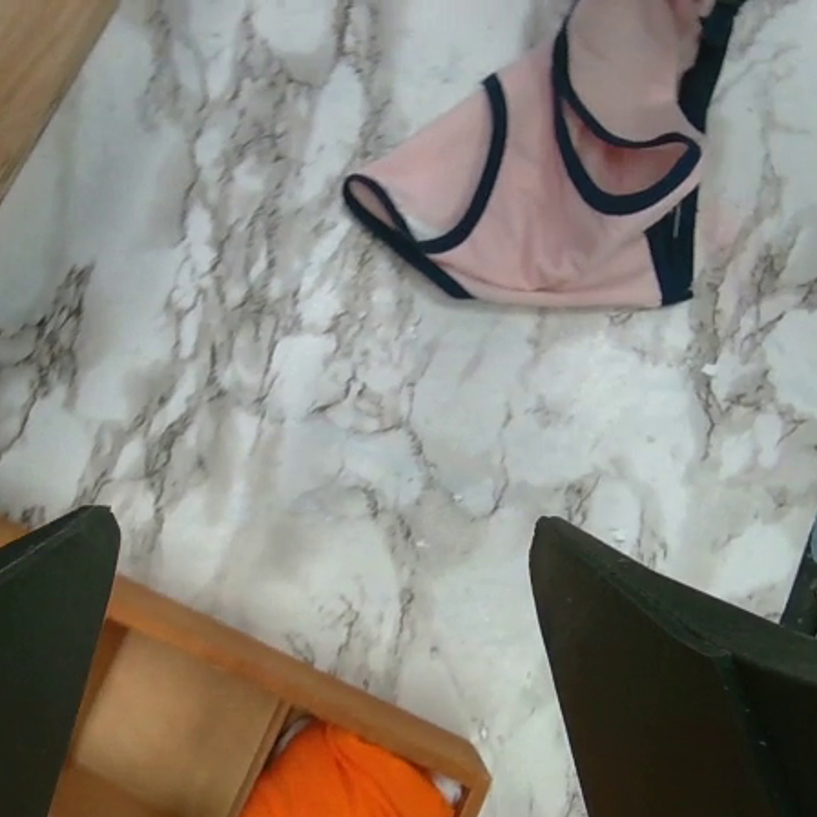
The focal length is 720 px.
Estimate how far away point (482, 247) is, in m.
0.35
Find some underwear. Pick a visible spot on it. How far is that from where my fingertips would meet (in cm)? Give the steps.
Where the fingertips would meet: pixel (315, 536), depth ≈ 14.9 cm
Underwear: pixel (549, 192), depth ≈ 35.1 cm
Ahead = object depth − fingertip depth = 35.1 − 14.9 = 20.2 cm
Right of the fingertips ≈ 10.7 cm
Down from the fingertips ≈ -14.4 cm
Straight-line distance = √(ahead² + right² + down²) = √(20.2² + 10.7² + (-14.4)²) = 27.0 cm
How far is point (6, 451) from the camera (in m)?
0.35
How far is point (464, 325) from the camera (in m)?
0.35
